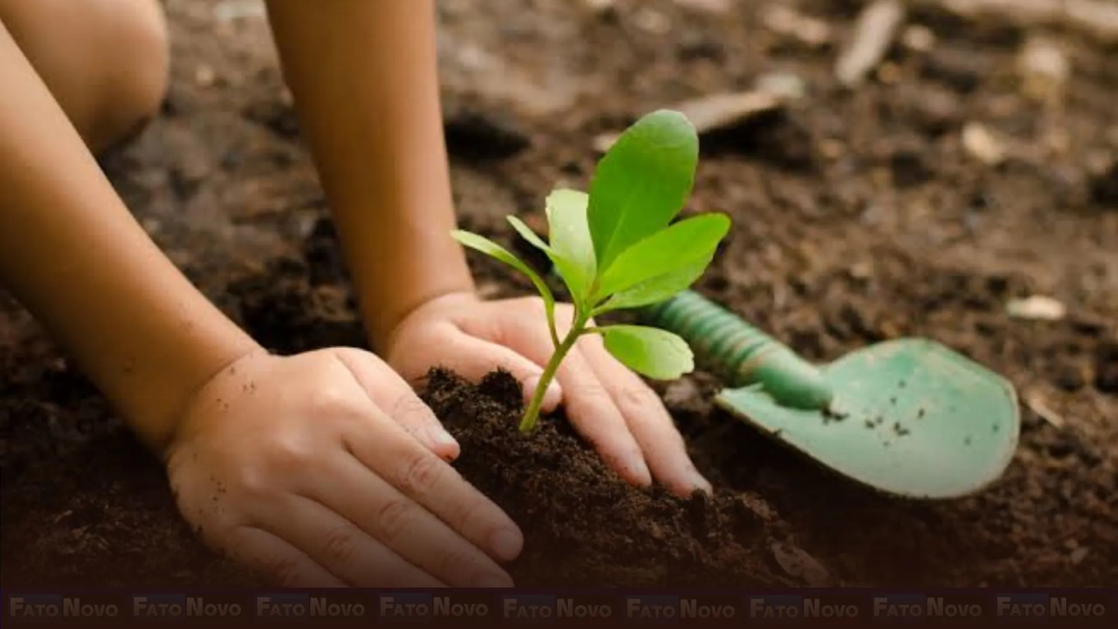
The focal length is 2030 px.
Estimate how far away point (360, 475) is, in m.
0.80
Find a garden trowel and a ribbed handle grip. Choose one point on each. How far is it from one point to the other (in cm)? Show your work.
Garden trowel: pixel (860, 402), depth: about 95.5 cm
Ribbed handle grip: pixel (741, 350), depth: about 95.4 cm
Gap across the image: about 6.1 cm
Depth gap = 95.5 - 95.4 = 0.1 cm
Total distance = sqrt(gap across the image^2 + depth gap^2) = sqrt(6.1^2 + 0.1^2) = 6.1 cm
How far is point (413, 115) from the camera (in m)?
0.94
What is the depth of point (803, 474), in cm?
93.2
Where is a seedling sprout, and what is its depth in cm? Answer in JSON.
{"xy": [623, 248], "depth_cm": 77.3}
